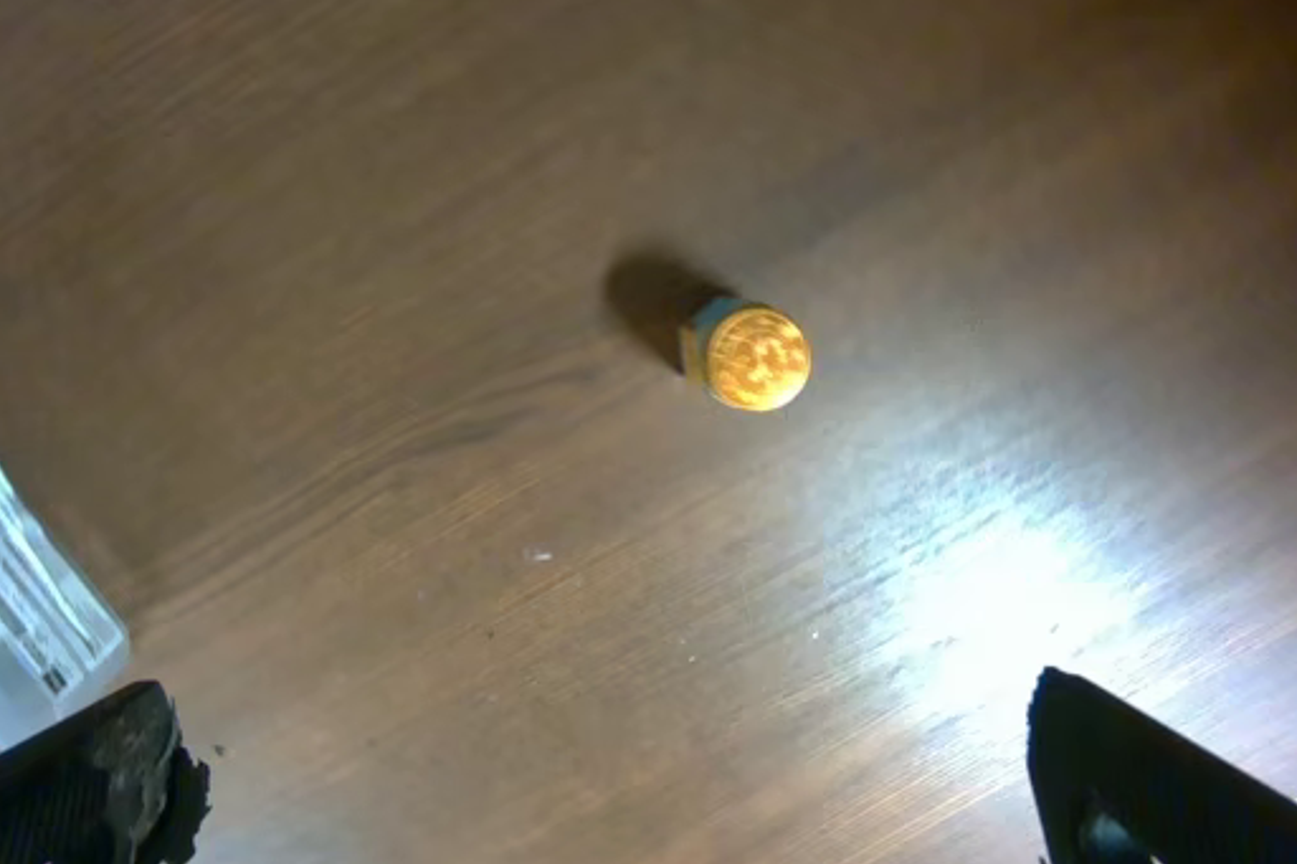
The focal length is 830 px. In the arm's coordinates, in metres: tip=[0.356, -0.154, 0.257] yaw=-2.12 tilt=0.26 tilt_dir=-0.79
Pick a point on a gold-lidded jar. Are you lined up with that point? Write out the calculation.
Gold-lidded jar: at (746, 350)
Spot straight below the gripper: (536, 400)
Error right in the image ≈ 0.076 m
Error up in the image ≈ 0.025 m
Image right, in the arm's axes = (cos(yaw), sin(yaw)) = (cos(-2.12), sin(-2.12)) = (-0.522, -0.853)
Image up, in the arm's axes = (-sin(yaw), cos(yaw)) = (0.853, -0.522)
Move = error right × image right + error up × image up = 0.076 × (-0.522, -0.853) + 0.025 × (0.853, -0.522) = (-0.018, -0.078) m
Goal = tip + move = (0.356, -0.154) + (-0.018, -0.078) = (0.338, -0.232) m
Length of the move = √((-0.018)² + (-0.078)²) = 0.080 m
Lined up (within 0.02 m)? 0.080 ≥ 0.02, so no
